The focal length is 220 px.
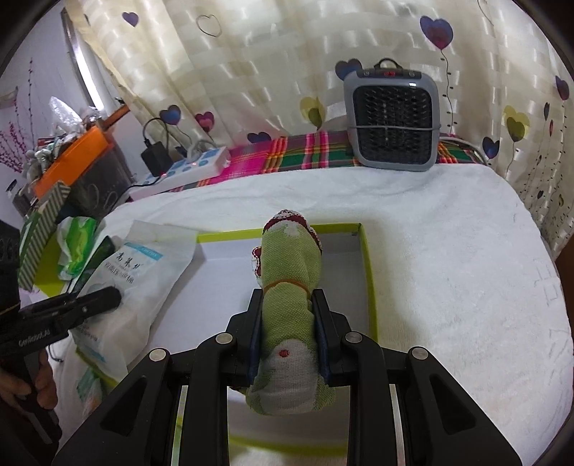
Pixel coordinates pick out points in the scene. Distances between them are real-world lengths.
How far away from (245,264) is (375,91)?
0.764ft

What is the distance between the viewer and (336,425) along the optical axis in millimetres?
95

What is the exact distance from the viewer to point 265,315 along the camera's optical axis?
9.1 cm

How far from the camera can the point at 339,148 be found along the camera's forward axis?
0.331 m

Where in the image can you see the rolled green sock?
(291, 280)

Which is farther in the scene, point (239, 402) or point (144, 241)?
point (144, 241)

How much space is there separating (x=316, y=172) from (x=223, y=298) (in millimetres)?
200

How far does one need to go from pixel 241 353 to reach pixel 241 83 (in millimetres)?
398

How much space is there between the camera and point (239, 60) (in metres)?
0.275

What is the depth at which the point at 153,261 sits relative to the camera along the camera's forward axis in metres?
0.177

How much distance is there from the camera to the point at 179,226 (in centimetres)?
27.2

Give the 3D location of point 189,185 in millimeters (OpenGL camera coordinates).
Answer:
(-181, 104, -377)

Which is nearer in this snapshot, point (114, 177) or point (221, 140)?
point (221, 140)

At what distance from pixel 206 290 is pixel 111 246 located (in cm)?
22.1

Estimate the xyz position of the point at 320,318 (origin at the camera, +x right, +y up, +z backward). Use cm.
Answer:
(1.4, -3.2, -8.7)

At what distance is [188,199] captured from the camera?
1.037 ft

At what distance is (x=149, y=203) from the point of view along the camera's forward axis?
35.3 cm

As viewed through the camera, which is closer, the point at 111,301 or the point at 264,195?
the point at 111,301
